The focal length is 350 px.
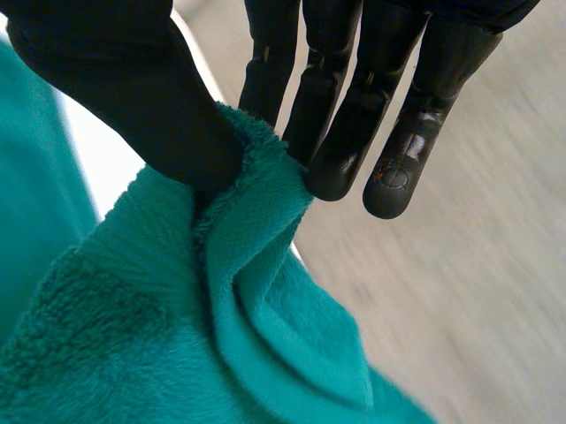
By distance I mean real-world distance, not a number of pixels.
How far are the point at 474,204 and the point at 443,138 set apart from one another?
115mm

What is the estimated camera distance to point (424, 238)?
0.548 metres

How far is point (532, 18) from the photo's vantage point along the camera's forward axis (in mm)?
512

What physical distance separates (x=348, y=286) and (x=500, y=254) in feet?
0.758

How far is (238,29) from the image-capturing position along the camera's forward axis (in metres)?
0.778

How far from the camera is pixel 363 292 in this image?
58.0cm

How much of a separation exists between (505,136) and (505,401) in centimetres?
37.6

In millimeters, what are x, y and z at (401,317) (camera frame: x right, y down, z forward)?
(192, 172, 550)

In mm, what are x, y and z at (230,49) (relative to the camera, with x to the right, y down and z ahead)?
(-111, -359, 780)

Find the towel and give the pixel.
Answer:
(204, 336)

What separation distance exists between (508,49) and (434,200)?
25.4cm

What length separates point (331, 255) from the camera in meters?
0.613

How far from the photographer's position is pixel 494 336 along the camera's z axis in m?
0.490

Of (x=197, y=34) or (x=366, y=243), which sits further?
(x=197, y=34)

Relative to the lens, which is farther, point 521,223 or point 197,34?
point 197,34

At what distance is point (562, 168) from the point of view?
476 mm

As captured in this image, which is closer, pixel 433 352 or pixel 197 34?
pixel 433 352

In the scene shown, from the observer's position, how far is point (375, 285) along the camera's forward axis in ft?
1.881
